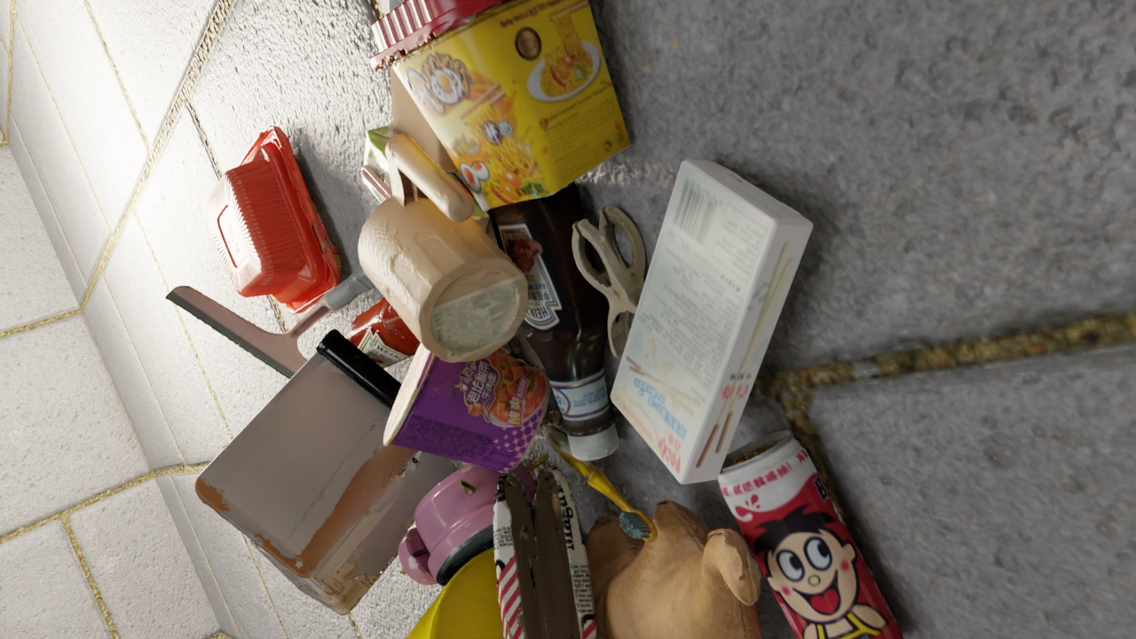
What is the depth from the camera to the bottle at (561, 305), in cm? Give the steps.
Opposite edges: (534, 199), (598, 460)
Actual span parallel to the image plane ~ 18.6 cm
Apparent span = sqrt((598 - 534)**2 + (460 - 199)**2) = 269 px
Focal length ~ 810 px
Distance = focal length * actual span / apparent span = 810 * 18.6 / 269 = 56.0 cm
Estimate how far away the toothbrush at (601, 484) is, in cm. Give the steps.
Opposite edges: (541, 430), (651, 539)
Actual span parallel to the image plane ~ 11.0 cm
Apparent span = sqrt((651 - 541)**2 + (539 - 430)**2) = 155 px
Distance = focal length * actual span / apparent span = 810 * 11.0 / 155 = 57.5 cm
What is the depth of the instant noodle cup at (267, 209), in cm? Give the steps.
Opposite edges: (244, 156), (310, 307)
Actual span parallel to the image plane ~ 17.8 cm
Apparent span = sqrt((310 - 244)**2 + (307 - 156)**2) = 165 px
Distance = focal length * actual span / apparent span = 810 * 17.8 / 165 = 87.4 cm
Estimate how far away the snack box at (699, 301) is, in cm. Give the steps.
Opposite edges: (754, 184), (652, 450)
Actual span parallel to the image plane ~ 15.4 cm
Apparent span = sqrt((754 - 652)**2 + (450 - 184)**2) = 285 px
Distance = focal length * actual span / apparent span = 810 * 15.4 / 285 = 43.8 cm
